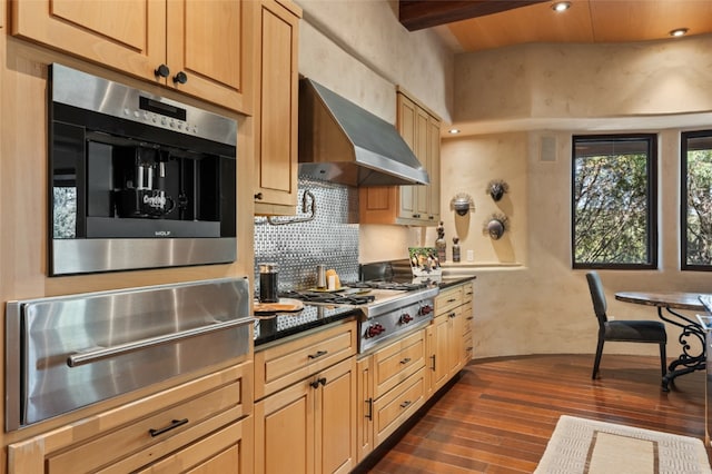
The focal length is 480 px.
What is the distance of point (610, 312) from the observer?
539 centimetres

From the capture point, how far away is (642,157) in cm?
543

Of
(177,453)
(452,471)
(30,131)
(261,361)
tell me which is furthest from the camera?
(452,471)

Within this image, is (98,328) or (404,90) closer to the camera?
(98,328)

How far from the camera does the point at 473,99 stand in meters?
5.16

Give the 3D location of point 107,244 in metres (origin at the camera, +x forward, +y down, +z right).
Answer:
(1.19, 0.02, -0.62)

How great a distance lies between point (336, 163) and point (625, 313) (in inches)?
169

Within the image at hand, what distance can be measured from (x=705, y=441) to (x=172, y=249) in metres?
3.25

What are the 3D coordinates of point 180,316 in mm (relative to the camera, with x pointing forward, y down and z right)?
(1372, 227, -501)

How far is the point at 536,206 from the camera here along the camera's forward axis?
17.8 ft

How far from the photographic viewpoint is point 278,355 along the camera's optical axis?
1.81m

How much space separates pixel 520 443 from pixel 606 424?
29.4 inches

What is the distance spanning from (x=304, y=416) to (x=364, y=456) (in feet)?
2.22

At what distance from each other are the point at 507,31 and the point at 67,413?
4.82 m

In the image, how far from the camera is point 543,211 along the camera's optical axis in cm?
543

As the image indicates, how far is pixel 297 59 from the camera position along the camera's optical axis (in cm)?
245

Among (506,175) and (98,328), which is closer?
(98,328)

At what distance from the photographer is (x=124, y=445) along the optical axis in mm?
1202

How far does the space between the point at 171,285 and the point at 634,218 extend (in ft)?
18.1

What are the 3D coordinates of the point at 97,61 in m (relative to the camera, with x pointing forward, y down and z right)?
(1.16, -0.42, -0.63)

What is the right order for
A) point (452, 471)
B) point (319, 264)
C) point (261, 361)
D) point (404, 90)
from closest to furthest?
1. point (261, 361)
2. point (452, 471)
3. point (319, 264)
4. point (404, 90)

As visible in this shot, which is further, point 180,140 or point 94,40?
point 180,140

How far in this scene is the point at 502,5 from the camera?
143 inches
